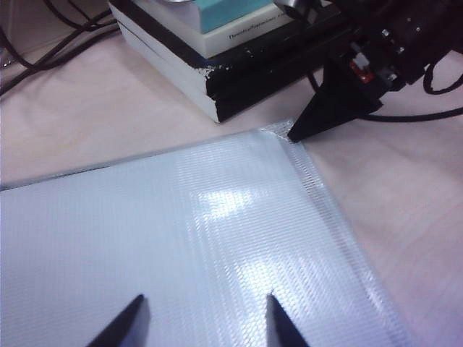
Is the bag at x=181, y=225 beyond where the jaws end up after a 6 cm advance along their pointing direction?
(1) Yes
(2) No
1
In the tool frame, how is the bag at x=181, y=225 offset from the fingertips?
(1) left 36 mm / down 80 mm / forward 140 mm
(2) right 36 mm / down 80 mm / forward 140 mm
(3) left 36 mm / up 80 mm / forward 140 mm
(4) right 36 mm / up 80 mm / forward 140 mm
1
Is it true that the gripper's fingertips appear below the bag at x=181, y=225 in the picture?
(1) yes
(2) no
1
